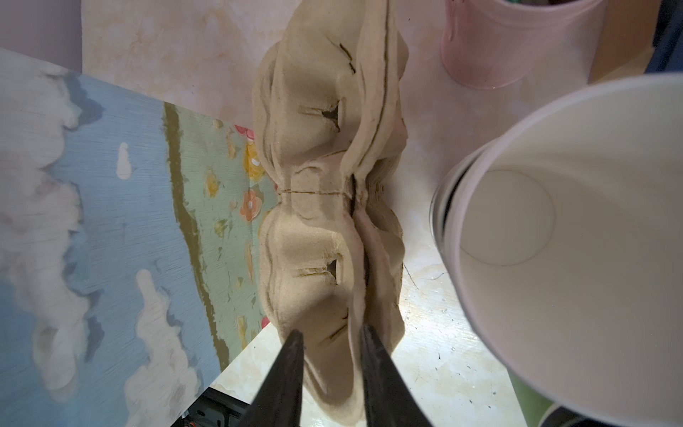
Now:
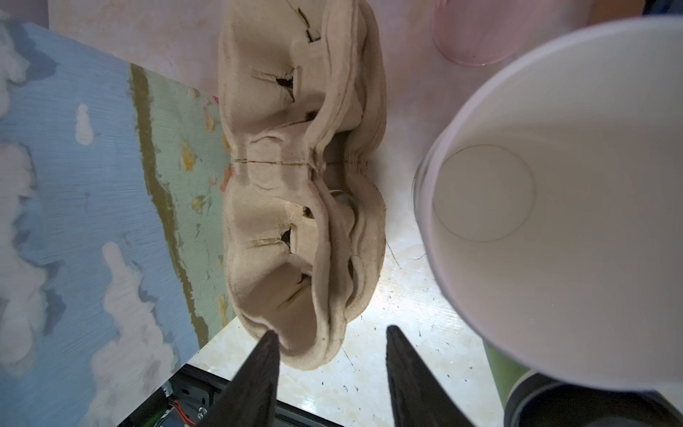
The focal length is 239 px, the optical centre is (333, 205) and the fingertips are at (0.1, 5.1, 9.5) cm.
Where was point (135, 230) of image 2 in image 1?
[164, 256]
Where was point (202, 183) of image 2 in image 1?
[224, 207]
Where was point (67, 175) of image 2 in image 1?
[108, 208]
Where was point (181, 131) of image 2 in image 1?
[206, 160]
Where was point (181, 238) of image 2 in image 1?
[204, 262]
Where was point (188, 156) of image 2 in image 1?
[212, 183]
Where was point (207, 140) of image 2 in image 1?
[229, 166]
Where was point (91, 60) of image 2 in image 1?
[132, 102]
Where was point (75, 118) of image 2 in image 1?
[117, 156]
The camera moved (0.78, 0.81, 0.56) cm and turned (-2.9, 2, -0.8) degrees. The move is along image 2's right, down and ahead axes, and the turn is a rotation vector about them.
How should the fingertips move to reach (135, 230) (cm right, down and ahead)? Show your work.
Same point in image 1: (164, 256)
Lens distortion: small
With the camera's turn undone = (164, 256) rotated by (2.9, -2, 0.8) degrees = (152, 242)
Parallax in x = 152 - 135 = 17 px
Pixels from centre = 152 - 333 = -181 px
Depth = (focal length × move right - pixels from centre × move ahead) / parallax = (239 × 0.78 - (-181) × 0.56) / 17 = (186.42 - (-101.36)) / 17 = 287.78 / 17 = 16.9 cm
Right of the camera = (x - centre x) × depth / focal length = (135 - 333) × 16.9 / 239 = -14.0 cm
Down from the camera = (y - centre y) × depth / focal length = (230 - 205) × 16.9 / 239 = 1.8 cm
From the fingertips = (right, down, depth) - fingertips = (-14.0, 1.8, 16.9) - (0.1, 5.1, 9.5) = (-14.1, -3.3, 7.4) cm
If I closed now, would that point be between the fingertips? no
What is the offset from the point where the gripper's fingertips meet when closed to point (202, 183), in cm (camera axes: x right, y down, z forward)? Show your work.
Same point in image 1: (224, 207)
Lens distortion: small
With the camera's turn undone = (224, 207) rotated by (2.9, -2, 0.8) degrees = (214, 193)
Parallax in x = 214 - 202 = 12 px
Pixels from centre = 214 - 333 = -119 px
Depth = (focal length × move right - pixels from centre × move ahead) / parallax = (239 × 0.78 - (-119) × 0.56) / 12 = (186.42 - (-66.64)) / 12 = 253.06 / 12 = 21.1 cm
Right of the camera ≈ -11.5 cm
Down from the camera ≈ -1.8 cm
From the fingertips = (right, down, depth) - fingertips = (-11.5, -1.8, 21.1) - (0.1, 5.1, 9.5) = (-11.6, -6.9, 11.6) cm
If I closed now, would that point be between the fingertips? no
